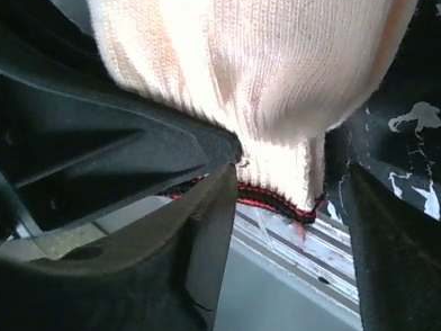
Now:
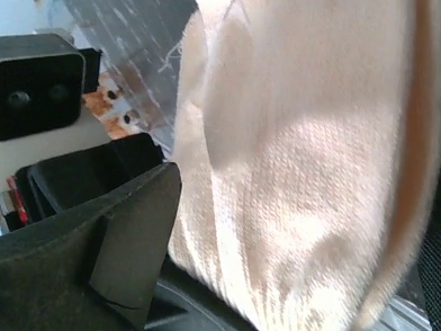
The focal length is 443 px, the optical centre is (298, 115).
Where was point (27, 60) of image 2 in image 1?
out of view
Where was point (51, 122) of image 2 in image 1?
out of view
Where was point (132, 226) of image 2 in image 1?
on the gripper
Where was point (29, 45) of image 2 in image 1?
out of view
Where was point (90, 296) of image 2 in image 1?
on the gripper
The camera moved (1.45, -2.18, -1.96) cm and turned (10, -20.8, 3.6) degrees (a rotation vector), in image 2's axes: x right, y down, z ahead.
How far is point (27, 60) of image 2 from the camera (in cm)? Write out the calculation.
Same point in image 1: out of view, so can't triangulate
Depth ≈ 18.7 cm
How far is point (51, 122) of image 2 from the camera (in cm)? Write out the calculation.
Same point in image 1: out of view, so can't triangulate
Depth ≈ 21.3 cm
